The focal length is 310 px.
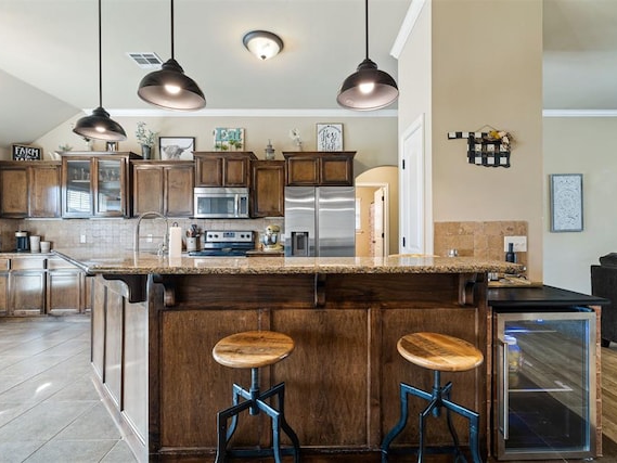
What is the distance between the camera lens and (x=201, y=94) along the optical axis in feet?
7.06

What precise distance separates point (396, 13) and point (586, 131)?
14.1ft

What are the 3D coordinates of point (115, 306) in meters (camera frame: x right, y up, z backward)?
(-1.26, -0.49, -2.10)

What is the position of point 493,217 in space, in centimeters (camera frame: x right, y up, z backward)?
(148, 11, -246)

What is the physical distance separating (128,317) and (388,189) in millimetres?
5736

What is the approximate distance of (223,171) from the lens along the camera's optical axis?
181 inches

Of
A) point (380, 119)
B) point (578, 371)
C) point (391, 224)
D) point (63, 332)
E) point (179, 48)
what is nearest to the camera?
point (578, 371)

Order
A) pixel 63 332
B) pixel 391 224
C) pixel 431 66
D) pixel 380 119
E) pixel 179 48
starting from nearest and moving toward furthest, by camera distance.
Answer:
1. pixel 431 66
2. pixel 179 48
3. pixel 63 332
4. pixel 380 119
5. pixel 391 224

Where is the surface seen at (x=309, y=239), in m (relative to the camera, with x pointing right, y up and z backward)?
(0.02, -0.11, -4.47)

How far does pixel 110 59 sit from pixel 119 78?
0.48 metres

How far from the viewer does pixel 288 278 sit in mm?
1669

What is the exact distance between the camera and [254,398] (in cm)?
150

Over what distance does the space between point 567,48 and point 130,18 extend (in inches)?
172

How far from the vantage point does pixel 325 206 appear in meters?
4.47

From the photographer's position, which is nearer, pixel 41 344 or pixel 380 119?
pixel 41 344

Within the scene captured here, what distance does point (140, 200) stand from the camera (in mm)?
4724

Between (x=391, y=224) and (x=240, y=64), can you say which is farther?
(x=391, y=224)

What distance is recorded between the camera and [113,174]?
4.74 meters

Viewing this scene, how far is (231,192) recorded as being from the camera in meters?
4.58

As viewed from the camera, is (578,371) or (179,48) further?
(179,48)

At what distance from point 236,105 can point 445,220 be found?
3.72m

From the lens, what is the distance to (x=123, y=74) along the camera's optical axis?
3965 mm

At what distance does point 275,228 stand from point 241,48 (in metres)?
2.35
